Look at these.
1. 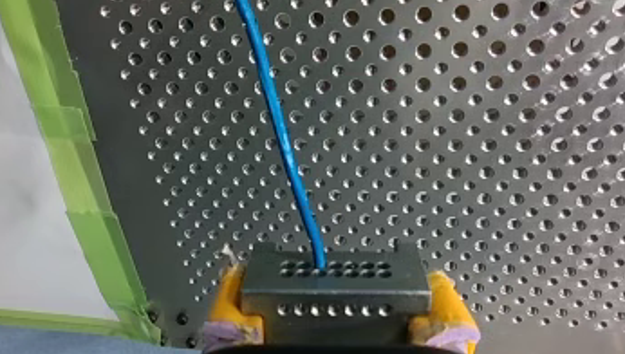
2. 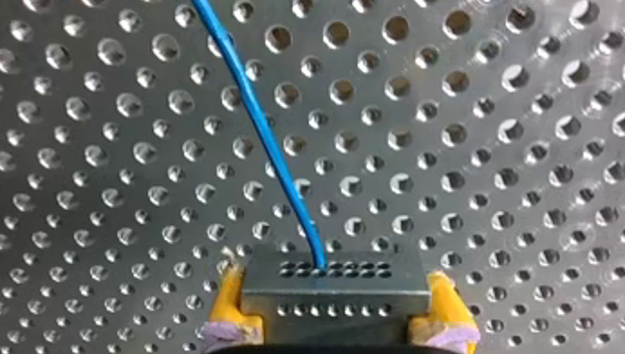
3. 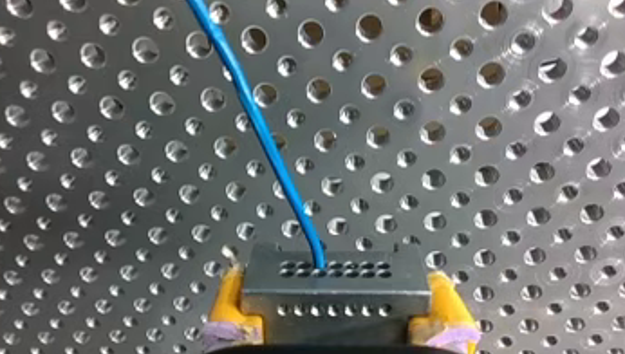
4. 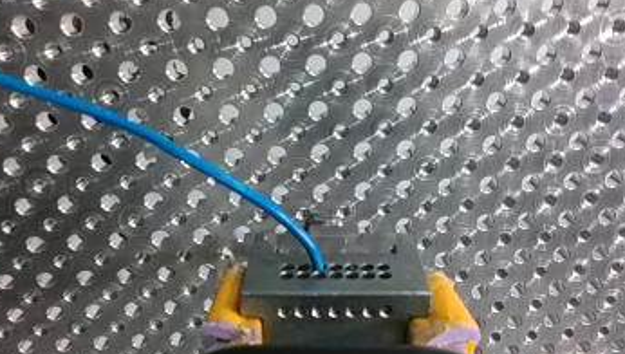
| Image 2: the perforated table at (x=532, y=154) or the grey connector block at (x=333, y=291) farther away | the perforated table |
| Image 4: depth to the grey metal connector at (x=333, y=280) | 12.2 cm |
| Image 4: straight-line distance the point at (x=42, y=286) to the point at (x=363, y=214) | 16.5 cm |
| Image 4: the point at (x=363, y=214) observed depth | 26.3 cm |
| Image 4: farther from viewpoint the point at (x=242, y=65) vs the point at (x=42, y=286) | the point at (x=42, y=286) |
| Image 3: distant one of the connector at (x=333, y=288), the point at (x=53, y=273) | the point at (x=53, y=273) |
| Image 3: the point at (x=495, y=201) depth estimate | 21.1 cm |
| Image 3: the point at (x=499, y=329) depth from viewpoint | 24.4 cm |
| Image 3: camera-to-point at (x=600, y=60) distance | 18.0 cm |
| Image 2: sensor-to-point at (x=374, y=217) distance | 22.3 cm |
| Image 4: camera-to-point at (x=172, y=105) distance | 24.4 cm |
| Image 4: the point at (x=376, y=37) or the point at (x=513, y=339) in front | the point at (x=376, y=37) |
